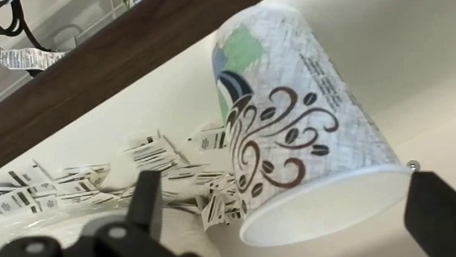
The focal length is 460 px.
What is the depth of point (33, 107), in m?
0.33
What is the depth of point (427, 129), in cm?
47.2
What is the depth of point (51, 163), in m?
0.34
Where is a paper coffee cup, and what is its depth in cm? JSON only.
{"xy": [322, 176], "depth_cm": 19.2}
